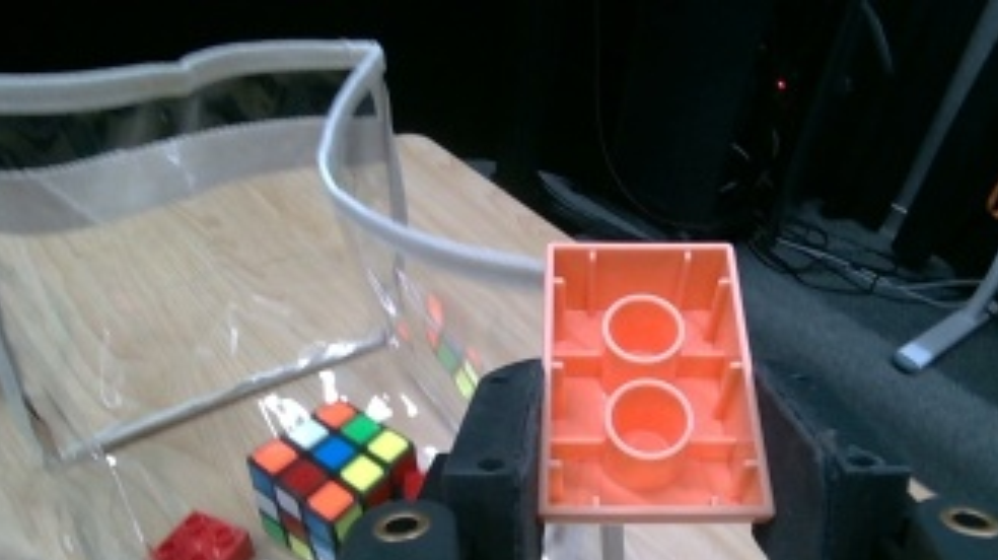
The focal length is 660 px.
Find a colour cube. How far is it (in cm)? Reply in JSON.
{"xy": [336, 467], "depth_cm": 30.5}
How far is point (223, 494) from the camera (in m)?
0.352
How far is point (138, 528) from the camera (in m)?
0.331
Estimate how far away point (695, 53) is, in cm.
155.7
